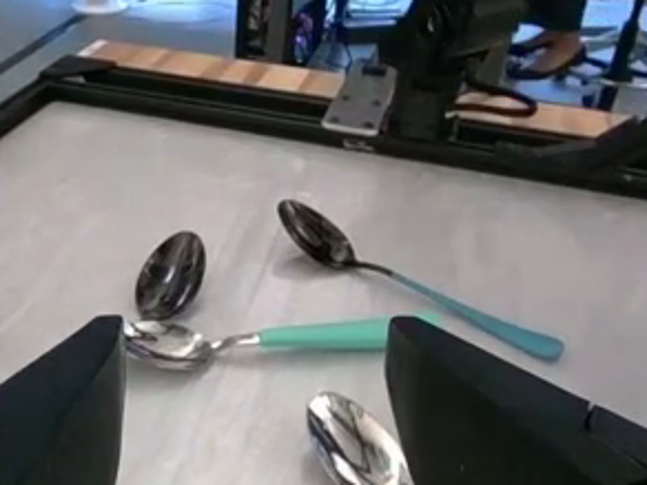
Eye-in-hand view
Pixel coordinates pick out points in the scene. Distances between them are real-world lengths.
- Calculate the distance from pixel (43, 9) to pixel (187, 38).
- approx 85.1cm
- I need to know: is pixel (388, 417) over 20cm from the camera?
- Yes.
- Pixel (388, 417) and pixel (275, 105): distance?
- It comes to 38.7cm.
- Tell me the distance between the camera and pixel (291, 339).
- 41.8cm from the camera.
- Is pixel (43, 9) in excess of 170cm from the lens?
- Yes.
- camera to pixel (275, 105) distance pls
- That's 69.7cm.
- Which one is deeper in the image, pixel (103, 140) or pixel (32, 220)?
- Pixel (103, 140) is the farther one.
